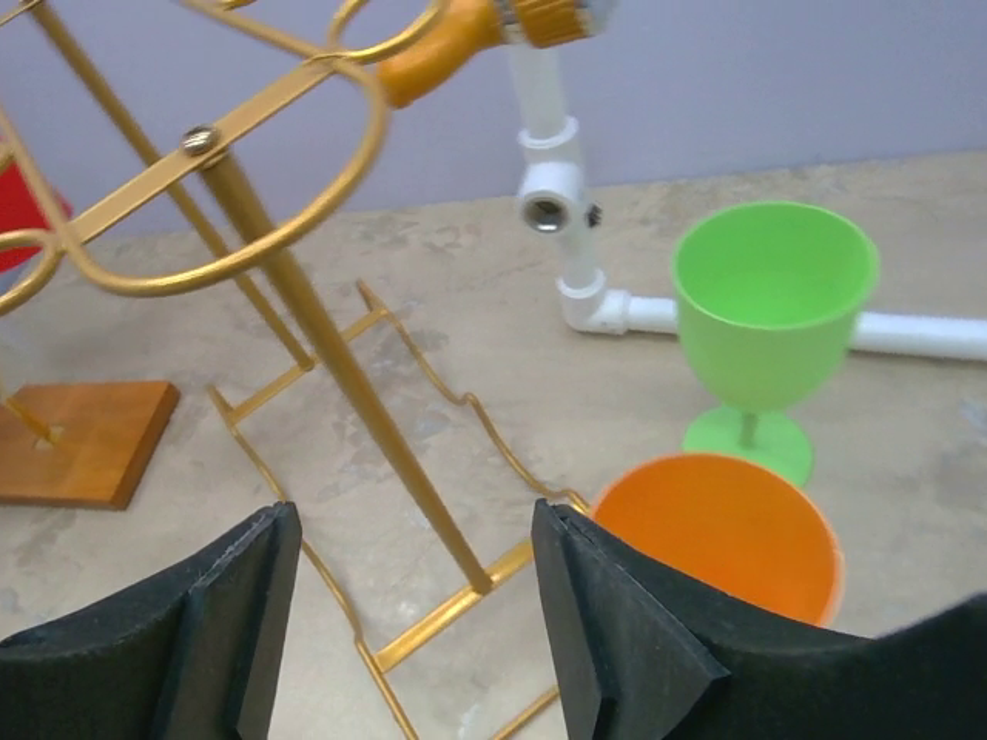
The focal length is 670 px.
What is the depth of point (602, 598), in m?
0.093
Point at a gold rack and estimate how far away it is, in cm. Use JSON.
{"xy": [202, 154], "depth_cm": 16.1}
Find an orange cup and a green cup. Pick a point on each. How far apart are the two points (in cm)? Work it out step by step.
Orange cup: pixel (700, 509), depth ≈ 26.4 cm
Green cup: pixel (774, 262), depth ≈ 33.1 cm
Offset in the image plane ≈ 12.7 cm
Depth offset = 33.1 - 26.4 = 6.7 cm
Distance = √(offset in the image plane² + depth offset²) = √(12.7² + 6.7²) = 14.4 cm
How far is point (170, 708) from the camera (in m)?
0.071
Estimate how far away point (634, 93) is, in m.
0.550
